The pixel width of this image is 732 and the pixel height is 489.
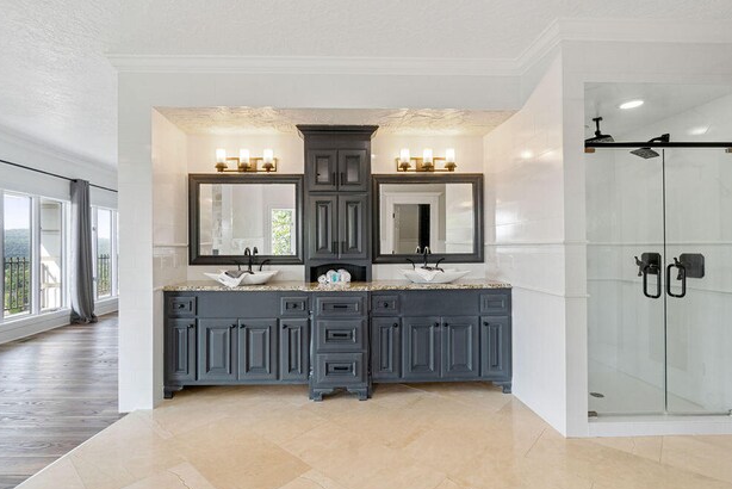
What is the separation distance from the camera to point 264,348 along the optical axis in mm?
3244

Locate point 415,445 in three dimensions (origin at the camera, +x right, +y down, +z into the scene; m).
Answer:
(0.32, 1.30, 2.50)

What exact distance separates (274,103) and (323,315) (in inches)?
69.8

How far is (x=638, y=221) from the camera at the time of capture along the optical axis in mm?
3119

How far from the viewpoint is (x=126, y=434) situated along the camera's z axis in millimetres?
2641

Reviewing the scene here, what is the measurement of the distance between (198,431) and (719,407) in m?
3.76

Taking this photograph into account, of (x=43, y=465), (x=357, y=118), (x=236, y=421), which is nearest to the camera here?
(x=43, y=465)

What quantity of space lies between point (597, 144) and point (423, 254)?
177 centimetres

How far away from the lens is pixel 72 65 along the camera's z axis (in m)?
3.17

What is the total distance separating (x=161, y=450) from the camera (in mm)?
2448

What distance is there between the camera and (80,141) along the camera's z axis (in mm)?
5419

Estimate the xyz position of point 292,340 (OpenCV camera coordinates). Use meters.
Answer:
(-0.62, 0.81, 3.26)

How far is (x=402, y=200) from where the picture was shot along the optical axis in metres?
3.92

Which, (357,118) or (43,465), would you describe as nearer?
(43,465)

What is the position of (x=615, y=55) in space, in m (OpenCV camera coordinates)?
(1.73, -1.31, 2.67)

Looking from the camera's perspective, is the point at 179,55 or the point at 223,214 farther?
the point at 223,214

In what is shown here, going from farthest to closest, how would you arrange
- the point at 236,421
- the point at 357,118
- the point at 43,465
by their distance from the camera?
1. the point at 357,118
2. the point at 236,421
3. the point at 43,465

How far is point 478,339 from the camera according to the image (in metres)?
3.34

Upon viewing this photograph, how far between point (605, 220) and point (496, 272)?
1011mm

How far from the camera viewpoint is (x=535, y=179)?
298cm

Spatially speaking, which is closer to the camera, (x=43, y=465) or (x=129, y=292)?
(x=43, y=465)

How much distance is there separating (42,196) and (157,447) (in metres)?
5.35

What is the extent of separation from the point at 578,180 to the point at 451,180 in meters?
1.47
